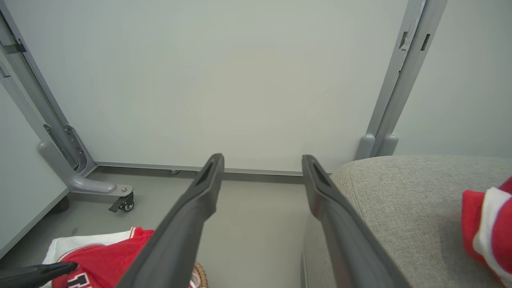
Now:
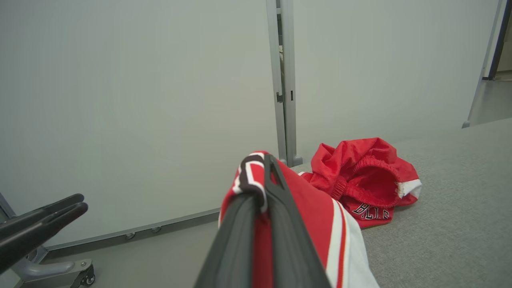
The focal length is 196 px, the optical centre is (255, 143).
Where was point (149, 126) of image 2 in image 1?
[210, 50]
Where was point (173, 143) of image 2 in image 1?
[236, 79]
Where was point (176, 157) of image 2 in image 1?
[235, 98]
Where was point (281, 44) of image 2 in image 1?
out of view
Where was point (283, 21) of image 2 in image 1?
out of view
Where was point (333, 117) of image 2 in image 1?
[473, 91]
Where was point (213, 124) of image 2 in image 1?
[292, 64]
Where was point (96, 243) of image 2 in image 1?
[141, 169]
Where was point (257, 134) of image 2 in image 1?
[348, 91]
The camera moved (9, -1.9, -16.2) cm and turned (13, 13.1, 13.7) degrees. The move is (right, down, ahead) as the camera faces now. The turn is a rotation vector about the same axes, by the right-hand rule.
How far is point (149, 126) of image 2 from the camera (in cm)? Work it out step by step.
Match in image 1: (210, 50)
Lens distortion: small
Corrected for the turn = (210, 50) rotated by (-13, -13.1, -13.7) degrees = (148, 112)
Shift in y = 112 − 126 = -14 px
Pixels from centre = 112 − 143 = -31 px
Depth = (focal length × move down − pixels from centre × move ahead) ÷ shift = (196 × (-1.9) − (-31) × (-16.2)) ÷ (-14) = (-372.4 − 502.2) ÷ (-14) = -874.6 ÷ (-14) = 62.5 cm
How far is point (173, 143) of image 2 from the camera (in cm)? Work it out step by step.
Match in image 1: (236, 79)
Lens distortion: small
Corrected for the turn = (236, 79) rotated by (-13, -13.1, -13.7) degrees = (181, 135)
Shift in x = 181 − 173 = 8 px, too small to triangulate
Depth by eye ≈ 66.0 cm
